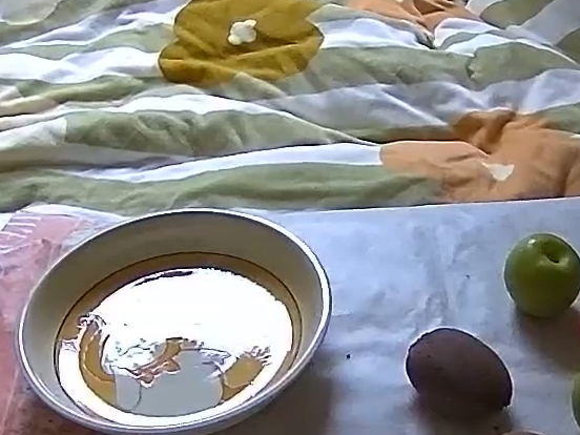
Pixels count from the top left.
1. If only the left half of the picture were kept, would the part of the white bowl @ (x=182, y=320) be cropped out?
no
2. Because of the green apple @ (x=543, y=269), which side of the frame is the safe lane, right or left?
left
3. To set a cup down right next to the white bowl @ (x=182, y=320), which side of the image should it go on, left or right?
left
